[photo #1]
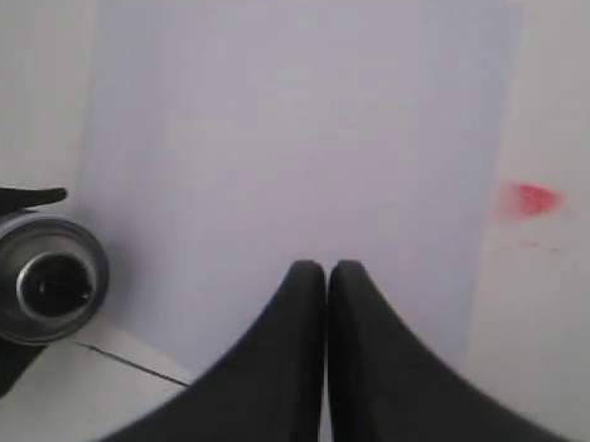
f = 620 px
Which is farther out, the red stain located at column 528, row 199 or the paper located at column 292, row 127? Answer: The paper
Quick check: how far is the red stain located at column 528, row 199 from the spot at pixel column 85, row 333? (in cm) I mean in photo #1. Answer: 30 cm
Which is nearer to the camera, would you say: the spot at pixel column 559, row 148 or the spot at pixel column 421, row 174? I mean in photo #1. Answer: The spot at pixel column 559, row 148
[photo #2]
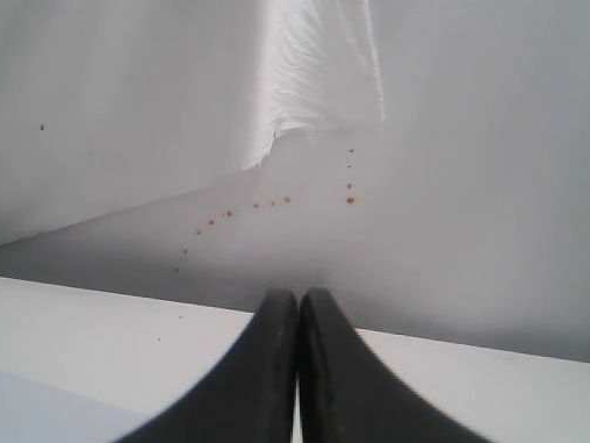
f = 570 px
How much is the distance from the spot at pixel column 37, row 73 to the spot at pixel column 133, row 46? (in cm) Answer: 14 cm
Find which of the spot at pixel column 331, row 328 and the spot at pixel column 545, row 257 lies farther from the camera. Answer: The spot at pixel column 545, row 257
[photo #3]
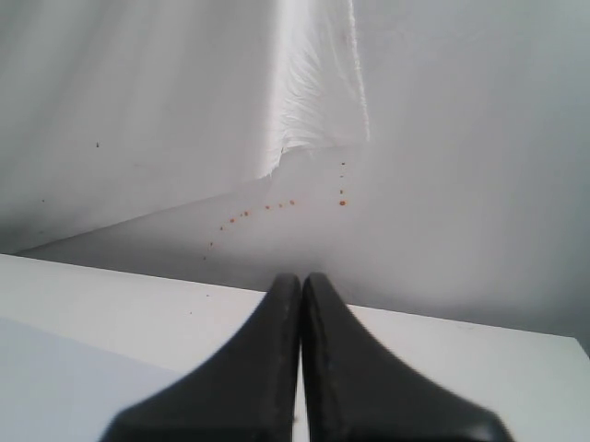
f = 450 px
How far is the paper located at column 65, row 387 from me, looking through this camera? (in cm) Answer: 49 cm
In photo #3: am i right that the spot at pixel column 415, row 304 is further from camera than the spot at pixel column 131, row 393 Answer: Yes
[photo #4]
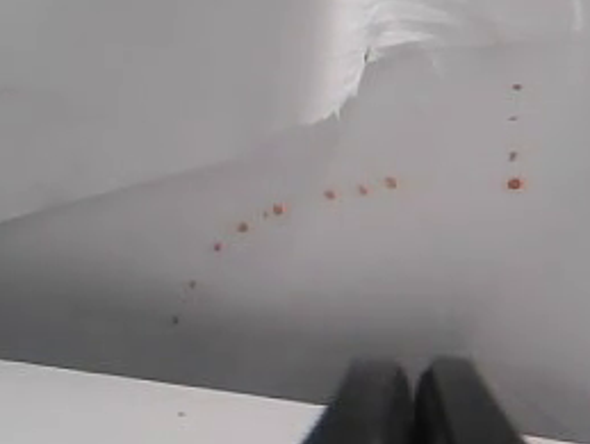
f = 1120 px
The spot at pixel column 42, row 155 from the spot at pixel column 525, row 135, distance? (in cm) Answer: 33 cm
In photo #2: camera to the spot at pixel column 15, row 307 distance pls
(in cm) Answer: 68 cm
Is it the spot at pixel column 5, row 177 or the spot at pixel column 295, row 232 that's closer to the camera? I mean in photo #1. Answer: The spot at pixel column 295, row 232
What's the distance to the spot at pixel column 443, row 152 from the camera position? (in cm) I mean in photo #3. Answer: 66 cm
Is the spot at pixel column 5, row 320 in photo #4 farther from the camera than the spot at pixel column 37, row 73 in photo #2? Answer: Yes
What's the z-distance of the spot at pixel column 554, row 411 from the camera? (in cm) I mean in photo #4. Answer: 74 cm
